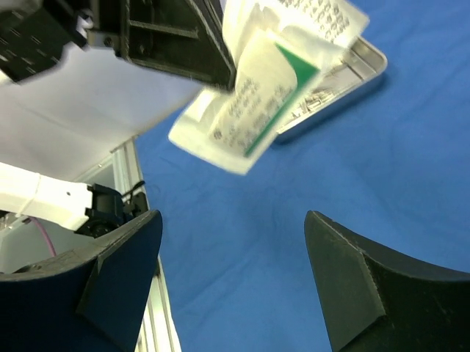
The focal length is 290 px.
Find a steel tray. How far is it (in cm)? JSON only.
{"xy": [356, 75], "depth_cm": 53.3}
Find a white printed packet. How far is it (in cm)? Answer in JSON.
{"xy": [284, 43], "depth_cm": 13.6}
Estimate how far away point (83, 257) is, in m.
0.084
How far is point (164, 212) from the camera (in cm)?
59.1
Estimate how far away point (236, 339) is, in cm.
41.2
